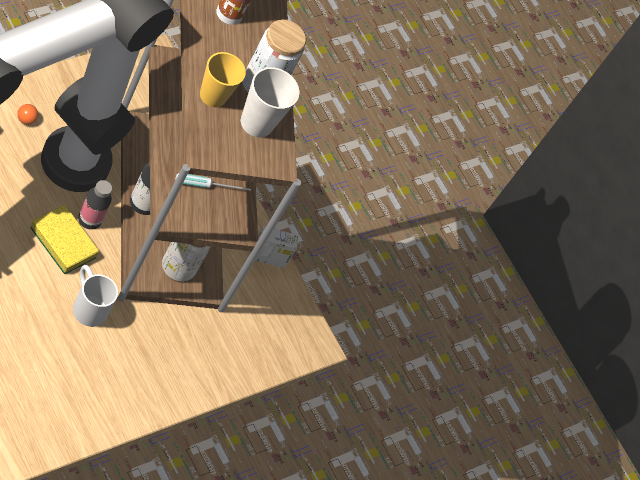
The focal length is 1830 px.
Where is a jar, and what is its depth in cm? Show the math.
Position in the image: (277, 49)
Endpoints: (256, 49), (293, 69)
Apparent size = √((293 - 256)² + (69 - 49)²) = 42 px
Physical size ≈ 7.0 cm
Depth = focal length × physical size / apparent size = 1830 × 7.0 / 42 = 305.0 cm
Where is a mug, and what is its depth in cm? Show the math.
Position in the image: (94, 298)
Endpoints: (90, 326), (100, 275)
Apparent size = √((100 - 90)² + (326 - 275)²) = 52 px
Physical size ≈ 9.5 cm
Depth = focal length × physical size / apparent size = 1830 × 9.5 / 52 = 334.3 cm
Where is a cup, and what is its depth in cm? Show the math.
Position in the image: (268, 101)
Endpoints: (243, 127), (287, 73)
Apparent size = √((287 - 243)² + (127 - 73)²) = 70 px
Physical size ≈ 12.0 cm
Depth = focal length × physical size / apparent size = 1830 × 12.0 / 70 = 313.7 cm
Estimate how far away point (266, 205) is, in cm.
469.5
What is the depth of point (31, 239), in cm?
339.3
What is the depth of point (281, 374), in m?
3.423
